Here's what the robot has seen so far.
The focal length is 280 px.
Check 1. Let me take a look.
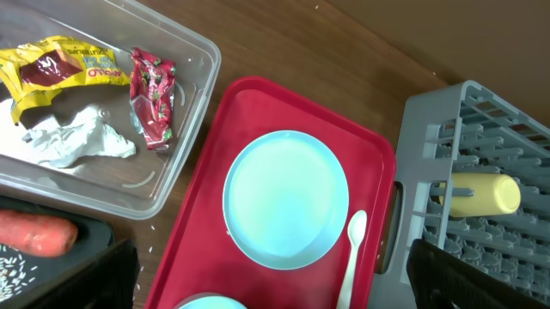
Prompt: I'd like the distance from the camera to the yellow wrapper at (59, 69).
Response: 26.9 cm.

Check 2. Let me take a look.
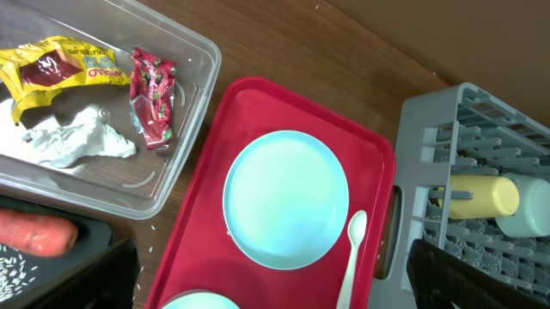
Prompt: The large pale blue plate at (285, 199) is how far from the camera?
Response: 39.3 cm.

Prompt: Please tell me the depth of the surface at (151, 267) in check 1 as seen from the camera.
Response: 32.3 cm.

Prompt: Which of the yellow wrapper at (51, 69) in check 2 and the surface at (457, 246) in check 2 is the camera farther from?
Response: The surface at (457, 246) in check 2.

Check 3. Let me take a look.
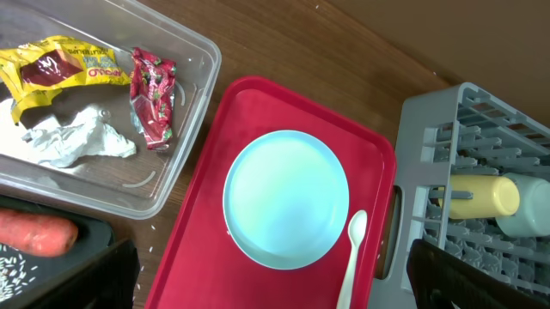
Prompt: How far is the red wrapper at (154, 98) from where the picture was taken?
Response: 32.7 cm.

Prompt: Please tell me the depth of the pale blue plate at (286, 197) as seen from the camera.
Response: 39.3 cm.

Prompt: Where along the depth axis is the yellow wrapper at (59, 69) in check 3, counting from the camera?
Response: 26.9 cm.

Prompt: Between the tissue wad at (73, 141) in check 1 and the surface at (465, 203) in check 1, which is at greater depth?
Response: The surface at (465, 203) in check 1.

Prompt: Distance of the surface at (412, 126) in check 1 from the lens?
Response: 46.7 cm.

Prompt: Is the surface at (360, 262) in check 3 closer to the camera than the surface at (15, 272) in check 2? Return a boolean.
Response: False

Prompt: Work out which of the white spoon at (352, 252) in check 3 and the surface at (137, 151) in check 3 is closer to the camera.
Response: The surface at (137, 151) in check 3.

